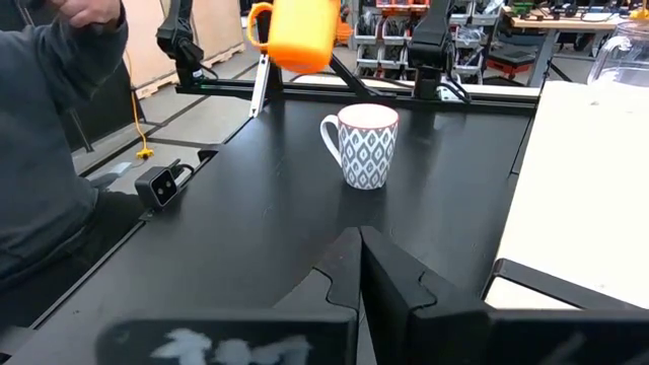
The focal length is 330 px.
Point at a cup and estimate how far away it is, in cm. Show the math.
Location: (366, 122)
Endpoints: (359, 104), (359, 189)
Size in pixels = 189 - 104 = 85 px
Real size: about 12.1 cm
Distance = focal length * real size / size in pixels = 330 * 12.1 / 85 = 47.0 cm
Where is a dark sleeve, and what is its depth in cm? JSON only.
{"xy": [79, 54], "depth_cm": 56.4}
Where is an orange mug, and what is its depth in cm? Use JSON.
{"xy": [298, 47], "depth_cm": 39.6}
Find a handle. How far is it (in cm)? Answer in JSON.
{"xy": [332, 120], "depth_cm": 44.7}
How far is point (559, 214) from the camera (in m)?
0.207
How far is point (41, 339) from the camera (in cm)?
30.3
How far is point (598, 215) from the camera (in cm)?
20.5
